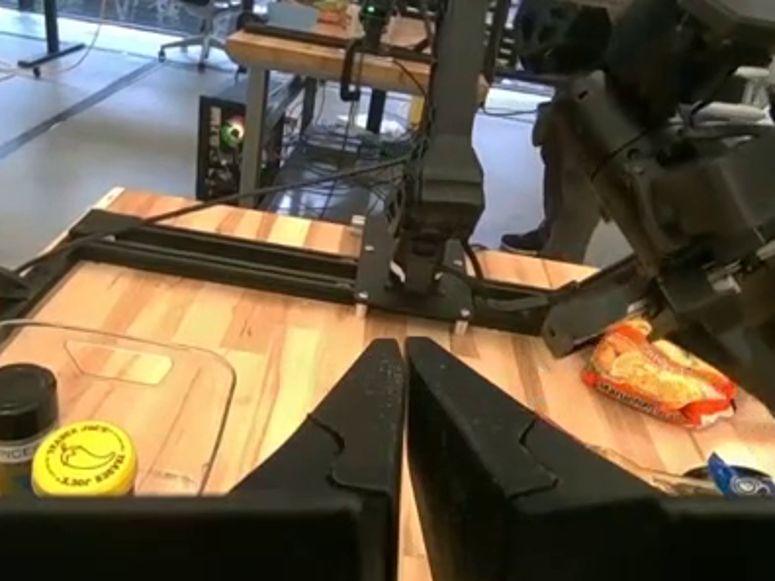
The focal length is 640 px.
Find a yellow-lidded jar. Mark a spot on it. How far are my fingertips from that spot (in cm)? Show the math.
Where the fingertips would meet: at (409, 367), depth ≈ 11.0 cm
Yellow-lidded jar: at (87, 456), depth ≈ 31.4 cm
Ahead = object depth - fingertip depth = 31.4 - 11.0 = 20.4 cm
Right of the fingertips ≈ -14.1 cm
Down from the fingertips ≈ 8.0 cm
Straight-line distance = √(ahead² + right² + down²) = √(20.4² + (-14.1)² + 8.0²) = 26.1 cm
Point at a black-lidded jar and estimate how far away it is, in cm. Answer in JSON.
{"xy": [14, 390], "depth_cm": 35.3}
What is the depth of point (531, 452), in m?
0.066
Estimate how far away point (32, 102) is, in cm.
358.1
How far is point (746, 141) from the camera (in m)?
0.273
